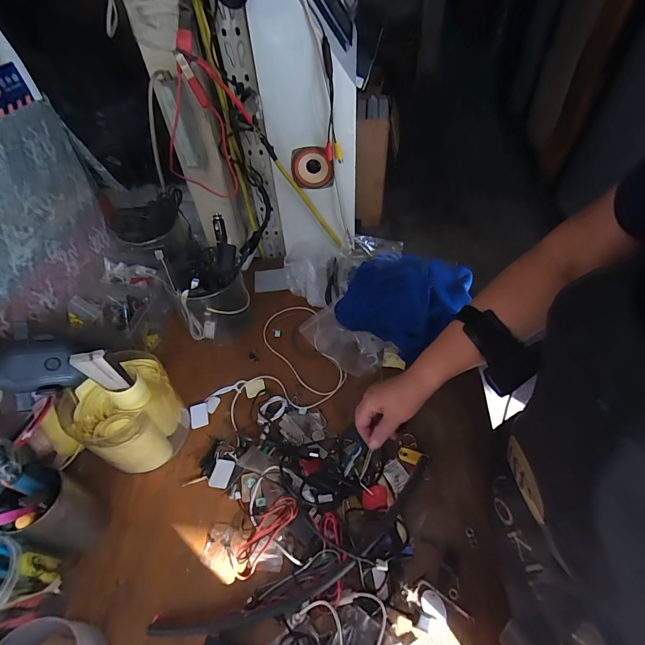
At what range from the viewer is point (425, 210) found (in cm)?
193.1

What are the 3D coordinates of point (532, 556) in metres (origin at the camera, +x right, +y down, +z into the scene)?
(0.174, 0.194, 0.295)

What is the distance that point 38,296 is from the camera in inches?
22.24

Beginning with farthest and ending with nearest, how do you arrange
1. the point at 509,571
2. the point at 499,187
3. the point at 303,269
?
the point at 499,187 → the point at 303,269 → the point at 509,571

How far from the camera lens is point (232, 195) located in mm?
650

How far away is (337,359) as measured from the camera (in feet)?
1.959

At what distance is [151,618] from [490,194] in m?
2.155

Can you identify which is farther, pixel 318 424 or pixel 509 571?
pixel 318 424

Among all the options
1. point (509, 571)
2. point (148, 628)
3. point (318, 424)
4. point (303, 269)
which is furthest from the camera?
point (303, 269)

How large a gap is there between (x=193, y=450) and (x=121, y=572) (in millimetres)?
154

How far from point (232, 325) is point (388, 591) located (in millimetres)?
457

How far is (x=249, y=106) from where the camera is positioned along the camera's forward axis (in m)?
0.588

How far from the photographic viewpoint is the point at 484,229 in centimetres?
194.6

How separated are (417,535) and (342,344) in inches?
11.80

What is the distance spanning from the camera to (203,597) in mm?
404

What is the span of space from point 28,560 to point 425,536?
1.398ft

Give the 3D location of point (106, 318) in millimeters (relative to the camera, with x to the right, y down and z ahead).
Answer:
(-373, -7, 614)

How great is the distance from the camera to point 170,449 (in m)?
0.510

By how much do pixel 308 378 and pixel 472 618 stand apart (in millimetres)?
353

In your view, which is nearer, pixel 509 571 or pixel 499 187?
pixel 509 571

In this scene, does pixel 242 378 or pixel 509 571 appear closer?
pixel 509 571

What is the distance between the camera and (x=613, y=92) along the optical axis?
1.463m

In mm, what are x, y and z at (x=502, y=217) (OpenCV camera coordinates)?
(979, -569, 1932)
